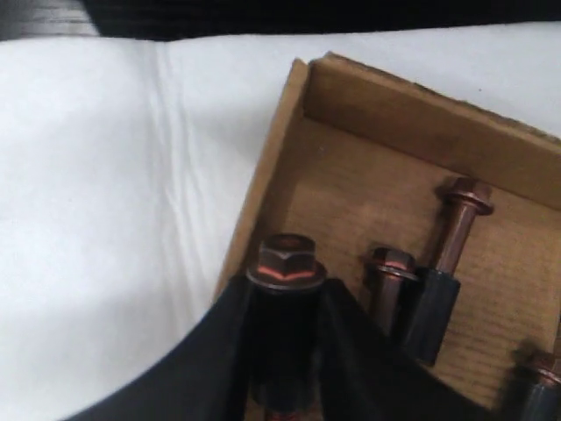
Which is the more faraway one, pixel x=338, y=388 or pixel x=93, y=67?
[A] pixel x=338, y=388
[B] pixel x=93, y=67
[B]
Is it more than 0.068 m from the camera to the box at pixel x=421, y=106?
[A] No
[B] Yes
[B]
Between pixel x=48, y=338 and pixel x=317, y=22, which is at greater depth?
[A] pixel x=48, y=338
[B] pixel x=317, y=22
[B]
